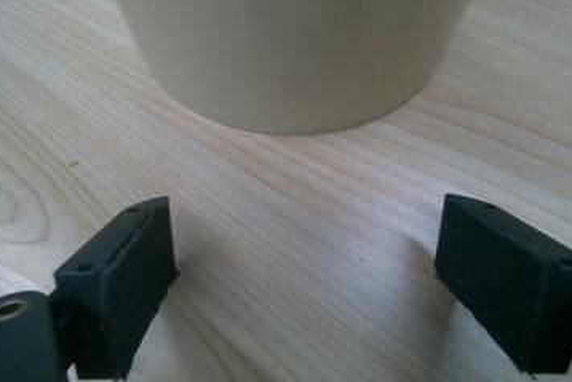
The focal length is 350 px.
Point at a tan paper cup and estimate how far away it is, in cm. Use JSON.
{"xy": [280, 66], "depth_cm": 10.0}
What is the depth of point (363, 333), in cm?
9.4
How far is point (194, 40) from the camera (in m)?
0.10
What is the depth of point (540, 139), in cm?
12.5
